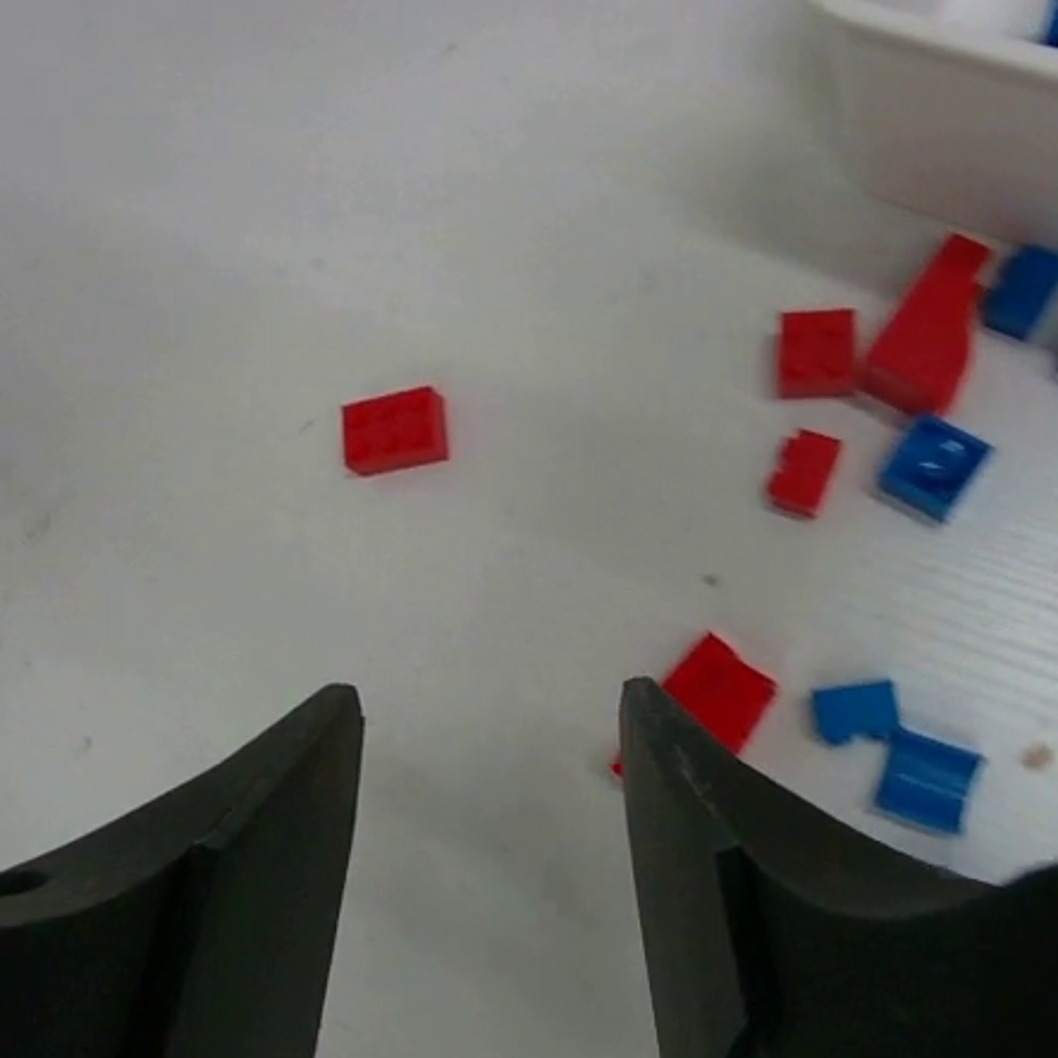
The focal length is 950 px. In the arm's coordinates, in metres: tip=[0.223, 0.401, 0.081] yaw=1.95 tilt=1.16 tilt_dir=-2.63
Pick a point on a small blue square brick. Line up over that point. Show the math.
Small blue square brick: at (930, 471)
Where the gripper would land: (582, 738)
Error right in the picture ≈ 0.075 m
Error up in the picture ≈ 0.048 m
Picture right, in the arm's axes = (cos(yaw), sin(yaw)) = (cos(1.95), sin(1.95)) = (-0.370, 0.929)
Picture up, in the arm's axes = (-sin(yaw), cos(yaw)) = (-0.929, -0.370)
Move = error right * picture right + error up * picture up = 0.075 * (-0.370, 0.929) + 0.048 * (-0.929, -0.370) = (-0.072, 0.052) m
Target = tip + move = (0.223, 0.401) + (-0.072, 0.052) = (0.151, 0.453) m
Length of the move = sqrt((-0.072)^2 + 0.052^2) = 0.089 m
Already lined up (within 0.02 m)? 0.089 >= 0.02, so no
